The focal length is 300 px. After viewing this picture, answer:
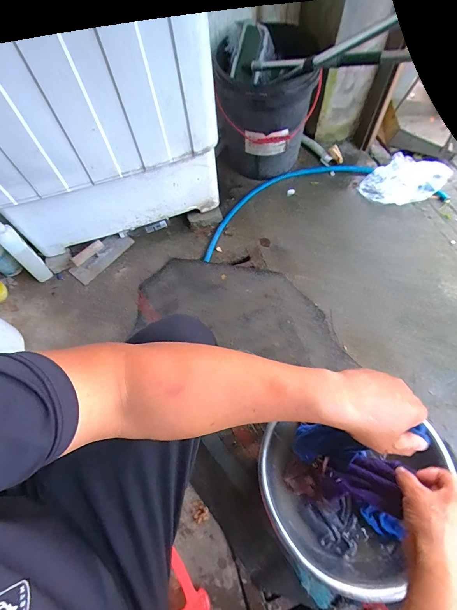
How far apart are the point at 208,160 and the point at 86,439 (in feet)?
2.686

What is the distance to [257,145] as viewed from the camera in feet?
3.265

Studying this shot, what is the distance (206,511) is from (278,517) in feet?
0.640

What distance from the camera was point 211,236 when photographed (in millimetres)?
1083

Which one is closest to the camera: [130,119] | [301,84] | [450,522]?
[450,522]

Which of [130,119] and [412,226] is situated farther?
[412,226]

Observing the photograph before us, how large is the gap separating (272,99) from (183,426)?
0.911m

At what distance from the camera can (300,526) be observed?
688 millimetres

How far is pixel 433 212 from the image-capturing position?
1112 mm

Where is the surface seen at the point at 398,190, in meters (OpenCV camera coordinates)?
(0.619, -0.419, 1.111)

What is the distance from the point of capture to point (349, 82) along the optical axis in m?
0.995

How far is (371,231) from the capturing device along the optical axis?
41.35 inches

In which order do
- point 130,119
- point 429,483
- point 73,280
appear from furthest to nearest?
point 73,280
point 130,119
point 429,483

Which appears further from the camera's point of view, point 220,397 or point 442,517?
point 442,517

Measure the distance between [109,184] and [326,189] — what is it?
2.484 feet

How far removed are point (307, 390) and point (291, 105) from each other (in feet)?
2.919

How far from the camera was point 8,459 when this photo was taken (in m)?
0.198

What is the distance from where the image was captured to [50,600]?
7.98 inches

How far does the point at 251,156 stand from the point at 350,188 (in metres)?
0.387

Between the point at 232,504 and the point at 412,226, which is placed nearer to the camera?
the point at 232,504

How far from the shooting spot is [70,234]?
967mm

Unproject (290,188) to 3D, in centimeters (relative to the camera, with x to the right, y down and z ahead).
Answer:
(23.3, -43.3, 113.2)

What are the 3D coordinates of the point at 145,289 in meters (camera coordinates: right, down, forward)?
(-0.271, -0.050, 0.995)
